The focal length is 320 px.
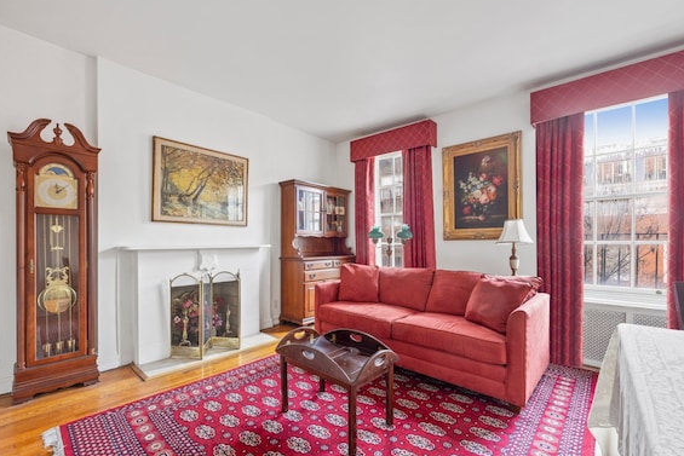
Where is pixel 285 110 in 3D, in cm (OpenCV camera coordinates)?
(-71, -145, 401)

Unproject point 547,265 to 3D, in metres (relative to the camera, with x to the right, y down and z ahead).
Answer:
(2.00, 0.37, 3.12)

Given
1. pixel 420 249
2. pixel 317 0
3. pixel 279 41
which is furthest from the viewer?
pixel 420 249

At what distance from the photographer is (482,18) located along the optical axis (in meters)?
2.34

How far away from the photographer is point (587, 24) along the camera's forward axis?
7.92 feet

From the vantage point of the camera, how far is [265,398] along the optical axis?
226cm

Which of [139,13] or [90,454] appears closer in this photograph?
[90,454]

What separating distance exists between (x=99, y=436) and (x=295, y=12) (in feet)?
9.77

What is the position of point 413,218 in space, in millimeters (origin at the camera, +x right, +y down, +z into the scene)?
(923, -118, 4146)

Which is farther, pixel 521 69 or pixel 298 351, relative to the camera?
pixel 521 69

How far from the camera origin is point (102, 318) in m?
2.76

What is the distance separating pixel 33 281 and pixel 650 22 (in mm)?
4864

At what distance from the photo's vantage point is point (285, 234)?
4358 mm

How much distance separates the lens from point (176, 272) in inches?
123

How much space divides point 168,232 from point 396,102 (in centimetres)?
287

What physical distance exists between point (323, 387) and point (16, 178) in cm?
273

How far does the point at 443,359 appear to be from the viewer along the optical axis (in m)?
2.36

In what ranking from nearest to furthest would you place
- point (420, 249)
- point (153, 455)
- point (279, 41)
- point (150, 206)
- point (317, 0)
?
point (153, 455)
point (317, 0)
point (279, 41)
point (150, 206)
point (420, 249)

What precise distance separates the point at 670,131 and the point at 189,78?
425 cm

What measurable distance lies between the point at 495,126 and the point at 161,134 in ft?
11.6

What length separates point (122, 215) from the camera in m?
2.91

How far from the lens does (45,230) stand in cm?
238

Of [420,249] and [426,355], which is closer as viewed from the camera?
[426,355]
